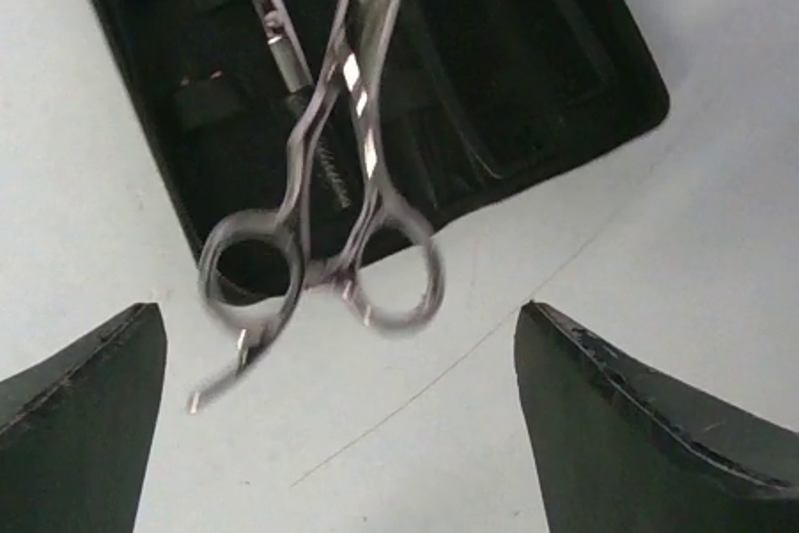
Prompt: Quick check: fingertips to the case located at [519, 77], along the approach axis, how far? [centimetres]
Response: Roughly 17.7 cm

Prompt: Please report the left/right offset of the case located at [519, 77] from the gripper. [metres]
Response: 0.077 m to the right

